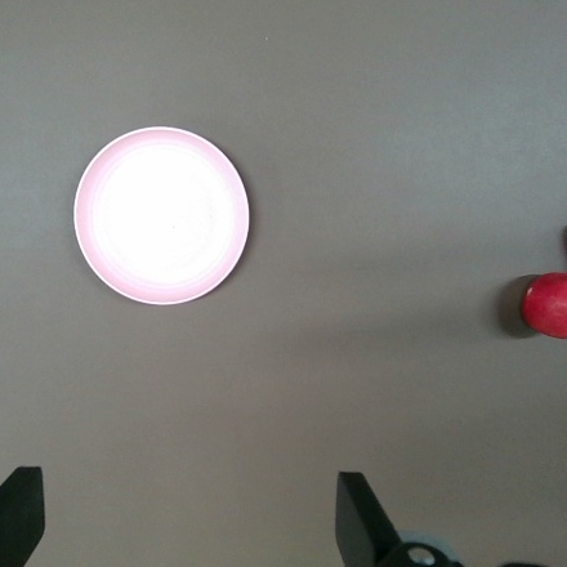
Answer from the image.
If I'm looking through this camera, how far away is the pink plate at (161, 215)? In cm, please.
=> 57.9 centimeters
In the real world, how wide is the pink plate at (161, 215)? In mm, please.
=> 198 millimeters
